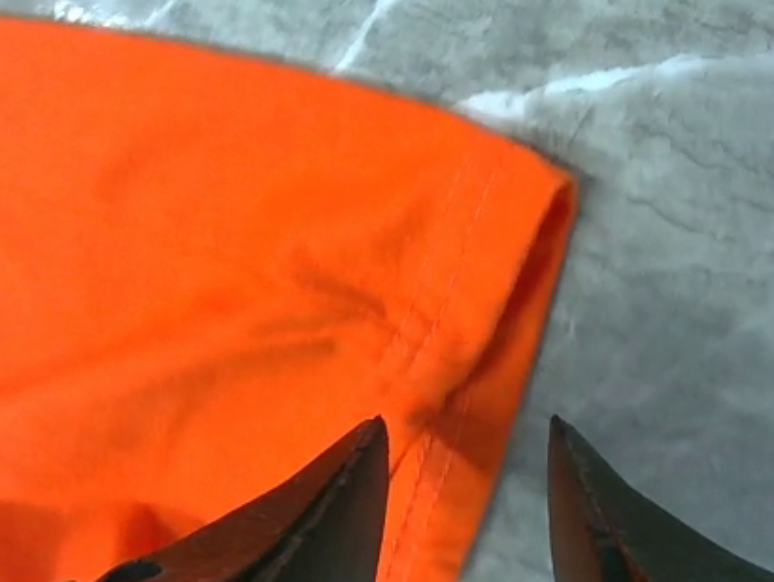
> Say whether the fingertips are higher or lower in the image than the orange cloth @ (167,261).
lower
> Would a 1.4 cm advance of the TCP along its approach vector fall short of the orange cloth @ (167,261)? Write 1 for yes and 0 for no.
1
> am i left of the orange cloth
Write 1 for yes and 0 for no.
0
